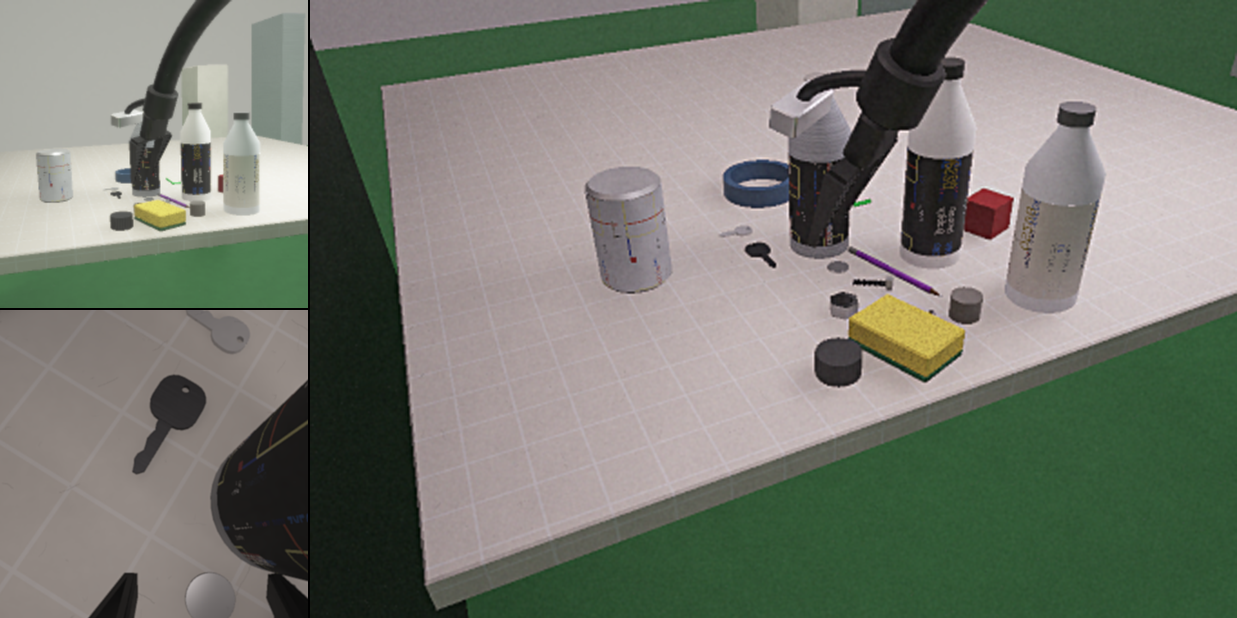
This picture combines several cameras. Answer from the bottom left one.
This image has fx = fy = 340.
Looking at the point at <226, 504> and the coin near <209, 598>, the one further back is the coin near <209, 598>.
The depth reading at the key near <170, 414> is 17.0 centimeters.
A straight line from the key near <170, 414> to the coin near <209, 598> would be 8.8 centimeters long.
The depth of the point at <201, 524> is 16.3 centimeters.
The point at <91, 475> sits 16.6 centimeters from the camera.
